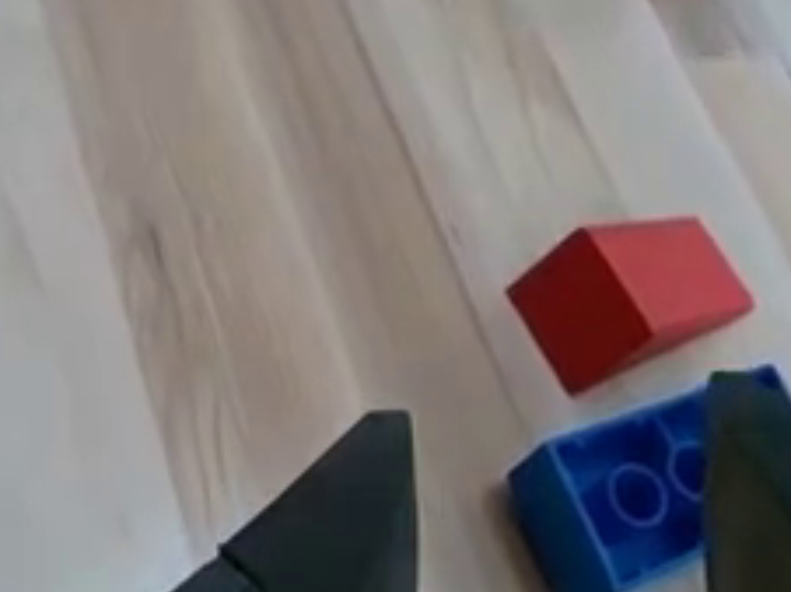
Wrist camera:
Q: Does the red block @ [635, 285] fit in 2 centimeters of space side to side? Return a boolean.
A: False
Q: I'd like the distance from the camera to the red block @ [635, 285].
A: 25.0 centimeters.
